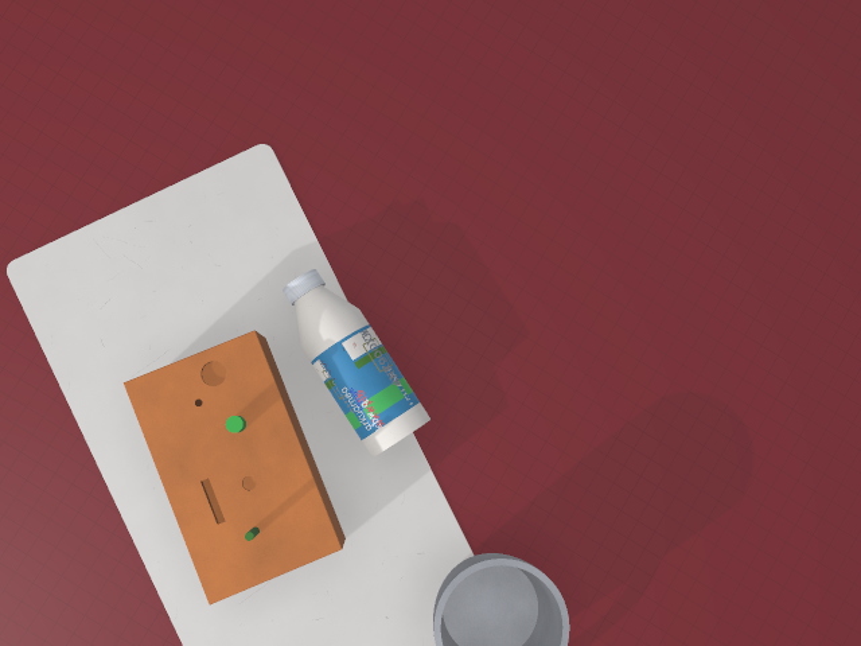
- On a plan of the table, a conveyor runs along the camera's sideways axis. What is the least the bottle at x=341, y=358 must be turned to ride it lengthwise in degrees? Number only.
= 57
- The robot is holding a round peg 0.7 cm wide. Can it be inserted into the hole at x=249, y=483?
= Yep
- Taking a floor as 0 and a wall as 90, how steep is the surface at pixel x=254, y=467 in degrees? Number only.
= 0
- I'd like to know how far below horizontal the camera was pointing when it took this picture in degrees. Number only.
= 84
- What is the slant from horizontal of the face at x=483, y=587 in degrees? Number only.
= 0
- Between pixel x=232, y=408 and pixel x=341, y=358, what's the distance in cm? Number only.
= 8.5
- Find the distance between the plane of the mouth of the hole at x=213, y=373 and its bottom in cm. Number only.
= 0.4
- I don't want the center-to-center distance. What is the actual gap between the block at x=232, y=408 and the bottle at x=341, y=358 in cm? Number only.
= 2.4
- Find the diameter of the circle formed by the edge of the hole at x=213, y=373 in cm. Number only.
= 1.8
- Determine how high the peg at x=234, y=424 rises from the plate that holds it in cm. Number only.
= 1.8
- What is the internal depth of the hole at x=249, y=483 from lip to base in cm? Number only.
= 0.4
